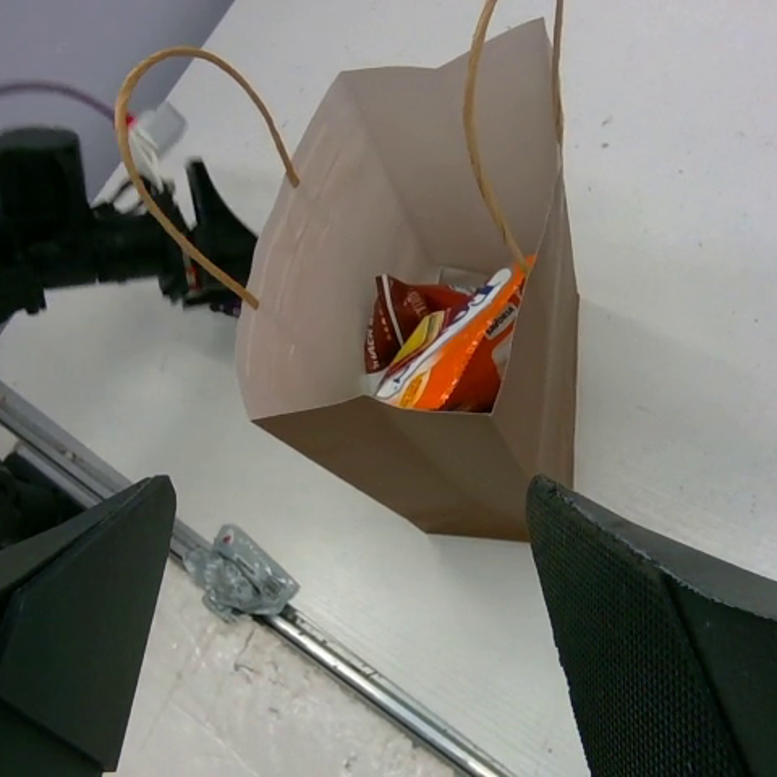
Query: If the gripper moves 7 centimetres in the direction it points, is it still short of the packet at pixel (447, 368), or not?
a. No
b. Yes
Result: b. Yes
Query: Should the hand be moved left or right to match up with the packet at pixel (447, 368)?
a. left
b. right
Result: b. right
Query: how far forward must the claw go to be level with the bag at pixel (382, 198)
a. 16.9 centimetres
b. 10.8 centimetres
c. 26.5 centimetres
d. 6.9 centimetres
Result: c. 26.5 centimetres
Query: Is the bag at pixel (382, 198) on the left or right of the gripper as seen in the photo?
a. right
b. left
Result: a. right
